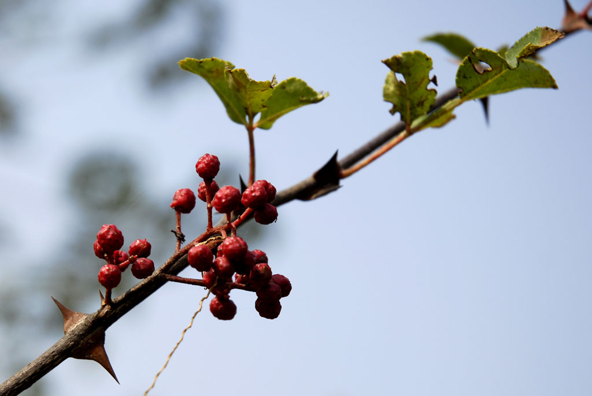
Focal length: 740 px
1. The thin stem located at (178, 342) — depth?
Close to 5.7 inches.
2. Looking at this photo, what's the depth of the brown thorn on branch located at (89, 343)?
Roughly 5.1 inches from the viewpoint.
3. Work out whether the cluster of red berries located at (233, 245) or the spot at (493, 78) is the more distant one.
I'd go with the spot at (493, 78).
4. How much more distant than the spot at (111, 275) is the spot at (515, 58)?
The spot at (515, 58) is farther by 1.0 inches.
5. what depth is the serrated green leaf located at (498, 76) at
About 6.5 inches.
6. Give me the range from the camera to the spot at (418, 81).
Roughly 6.6 inches.
